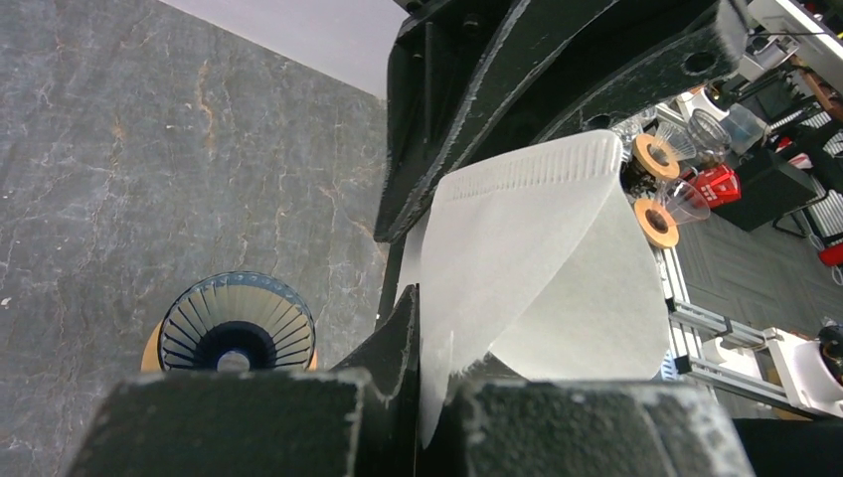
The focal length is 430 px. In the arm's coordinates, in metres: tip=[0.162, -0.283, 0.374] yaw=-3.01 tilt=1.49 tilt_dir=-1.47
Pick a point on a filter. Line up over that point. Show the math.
Filter: at (238, 322)
Going straight down, the gripper lands at: (423, 293)
Offset right in the picture ≈ -0.067 m
Offset up in the picture ≈ 0.064 m (as if seen from straight overhead; perspective puts the point's pixel below the landing spot)
Picture right, in the arm's axes = (cos(yaw), sin(yaw)) = (cos(-3.01), sin(-3.01)) = (-0.991, -0.131)
Picture up, in the arm's axes = (-sin(yaw), cos(yaw)) = (0.131, -0.991)
Move = offset right × picture right + offset up × picture up = -0.067 × (-0.991, -0.131) + 0.064 × (0.131, -0.991) = (0.075, -0.055) m
Goal = tip + move = (0.162, -0.283) + (0.075, -0.055) = (0.237, -0.338) m
Distance to move = √(0.075² + (-0.055)²) = 0.093 m
Lined up before moving (within 0.02 m)? 0.093 ≥ 0.02, so no
